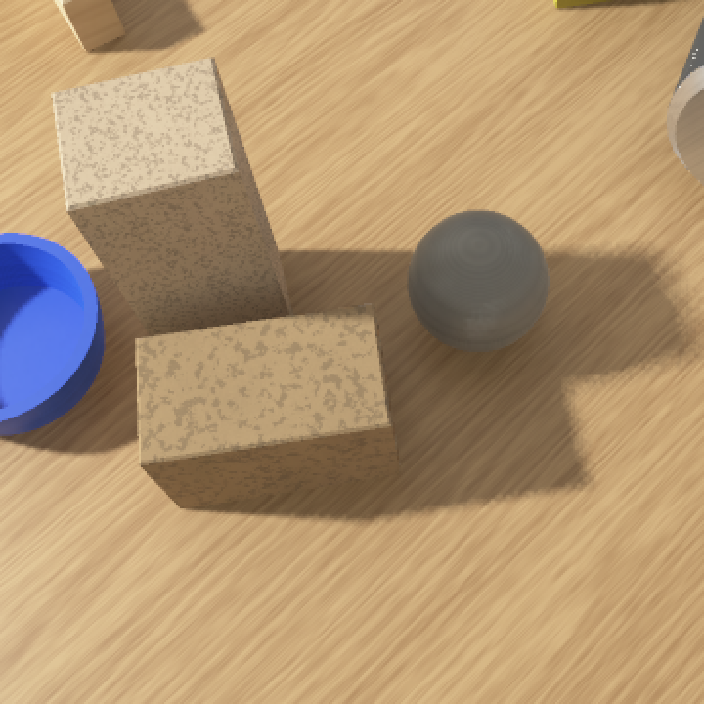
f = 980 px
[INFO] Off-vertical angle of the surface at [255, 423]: 90 degrees
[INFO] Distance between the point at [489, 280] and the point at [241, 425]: 79 mm
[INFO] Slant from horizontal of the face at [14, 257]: 80 degrees
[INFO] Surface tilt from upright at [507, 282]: 53 degrees
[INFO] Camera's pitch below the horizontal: 64 degrees
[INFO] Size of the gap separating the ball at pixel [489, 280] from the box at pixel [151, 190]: 36 mm
